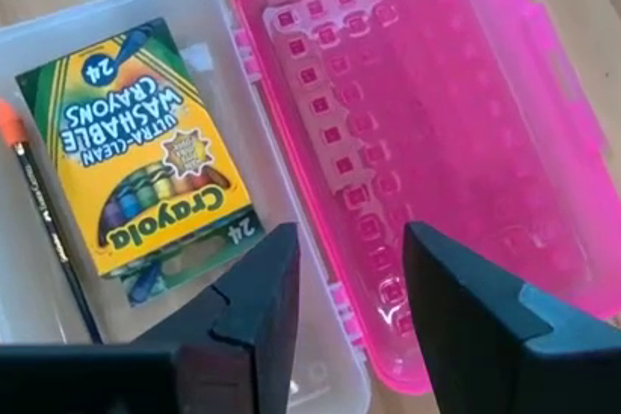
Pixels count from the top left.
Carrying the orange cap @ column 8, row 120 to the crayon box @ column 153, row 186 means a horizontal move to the right in the frame.
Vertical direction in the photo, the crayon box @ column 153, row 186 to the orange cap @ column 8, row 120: up.
